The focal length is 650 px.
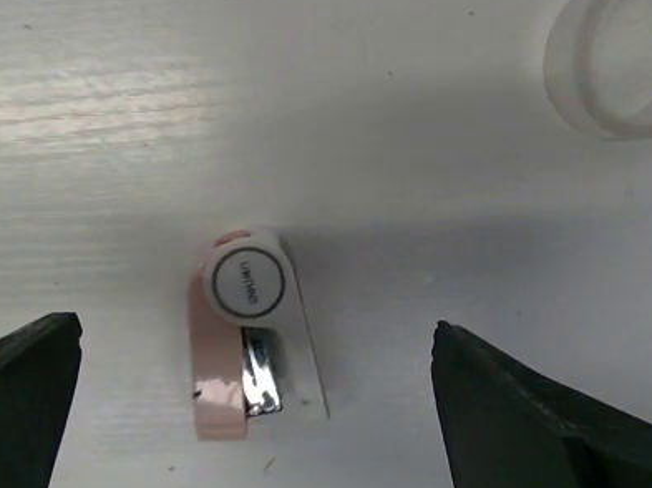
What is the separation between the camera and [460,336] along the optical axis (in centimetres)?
13.2

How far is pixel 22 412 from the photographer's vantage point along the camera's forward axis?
11.3cm

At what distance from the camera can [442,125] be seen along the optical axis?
8.23 inches

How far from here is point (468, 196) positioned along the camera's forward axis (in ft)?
0.702

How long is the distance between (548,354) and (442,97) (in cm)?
9.4

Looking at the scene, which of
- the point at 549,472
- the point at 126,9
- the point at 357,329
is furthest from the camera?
the point at 357,329

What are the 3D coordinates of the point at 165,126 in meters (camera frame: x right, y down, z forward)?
(-0.050, -0.036, 0.199)

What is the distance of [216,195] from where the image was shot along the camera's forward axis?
205mm

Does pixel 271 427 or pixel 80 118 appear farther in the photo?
pixel 271 427

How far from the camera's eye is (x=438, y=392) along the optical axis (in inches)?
5.61

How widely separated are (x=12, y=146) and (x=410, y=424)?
0.159 m

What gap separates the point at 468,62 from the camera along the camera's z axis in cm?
20.7

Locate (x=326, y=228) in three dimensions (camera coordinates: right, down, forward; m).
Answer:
(0.000, -0.005, 0.210)

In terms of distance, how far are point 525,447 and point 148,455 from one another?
15.8 centimetres

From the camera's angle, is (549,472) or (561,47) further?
(561,47)

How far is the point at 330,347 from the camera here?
217mm

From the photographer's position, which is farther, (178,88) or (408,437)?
(408,437)

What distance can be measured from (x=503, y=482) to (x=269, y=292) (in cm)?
9.6

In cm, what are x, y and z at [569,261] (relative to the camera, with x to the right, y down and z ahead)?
(8.0, 0.6, 22.1)

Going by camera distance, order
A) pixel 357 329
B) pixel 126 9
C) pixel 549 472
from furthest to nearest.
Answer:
pixel 357 329
pixel 126 9
pixel 549 472

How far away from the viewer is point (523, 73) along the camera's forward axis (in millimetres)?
209

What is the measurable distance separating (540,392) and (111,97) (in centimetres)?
15.3

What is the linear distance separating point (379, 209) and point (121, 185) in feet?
0.268
